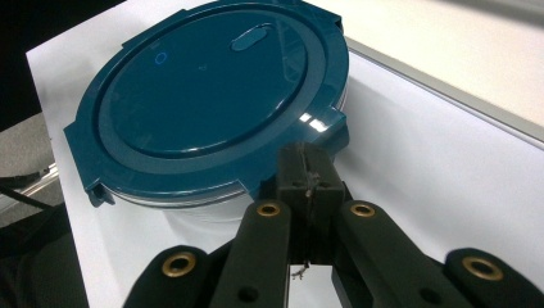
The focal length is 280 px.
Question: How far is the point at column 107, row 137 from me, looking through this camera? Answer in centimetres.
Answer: 12.7cm

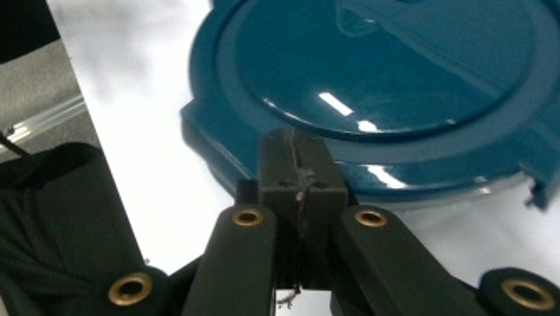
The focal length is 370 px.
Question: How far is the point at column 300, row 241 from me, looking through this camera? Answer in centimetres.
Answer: 7.9cm

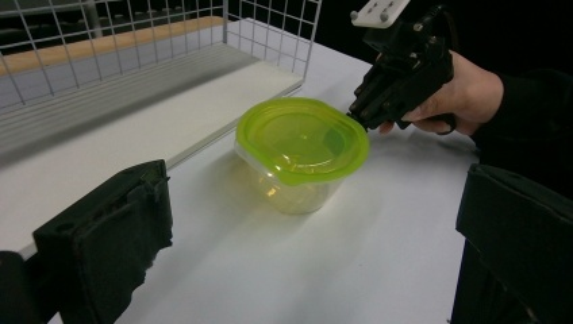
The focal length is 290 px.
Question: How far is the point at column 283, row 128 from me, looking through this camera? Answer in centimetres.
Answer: 25.4cm

